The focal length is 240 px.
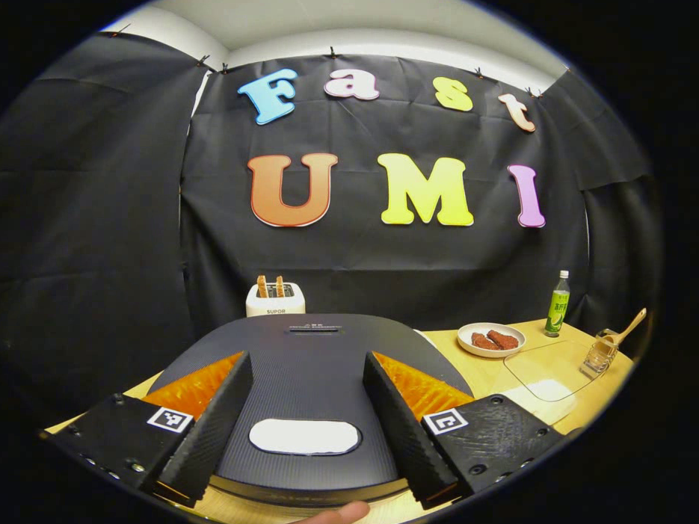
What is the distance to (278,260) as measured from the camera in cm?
70.6

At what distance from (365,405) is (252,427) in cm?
6.4

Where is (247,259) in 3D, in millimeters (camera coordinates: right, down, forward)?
(-317, -8, 702)

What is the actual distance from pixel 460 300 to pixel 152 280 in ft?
3.349

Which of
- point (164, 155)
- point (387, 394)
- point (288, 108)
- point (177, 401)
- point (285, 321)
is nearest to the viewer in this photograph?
point (177, 401)

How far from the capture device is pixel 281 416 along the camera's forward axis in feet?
0.325

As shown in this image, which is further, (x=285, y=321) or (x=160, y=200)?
(x=160, y=200)

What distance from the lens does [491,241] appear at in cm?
71.4

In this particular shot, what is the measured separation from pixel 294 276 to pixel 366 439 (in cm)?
64.9

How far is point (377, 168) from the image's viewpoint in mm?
714

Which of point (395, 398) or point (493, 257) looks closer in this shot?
point (395, 398)

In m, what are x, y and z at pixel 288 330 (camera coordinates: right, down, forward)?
(-0.056, 0.074, 0.212)

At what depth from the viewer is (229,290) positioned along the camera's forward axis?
28.65 inches

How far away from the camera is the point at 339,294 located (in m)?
0.720

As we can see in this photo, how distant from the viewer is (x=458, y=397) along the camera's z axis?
8.9cm

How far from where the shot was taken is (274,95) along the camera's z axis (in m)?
0.681

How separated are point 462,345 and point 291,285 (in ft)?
1.414

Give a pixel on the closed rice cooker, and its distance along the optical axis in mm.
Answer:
(311, 365), 157 mm
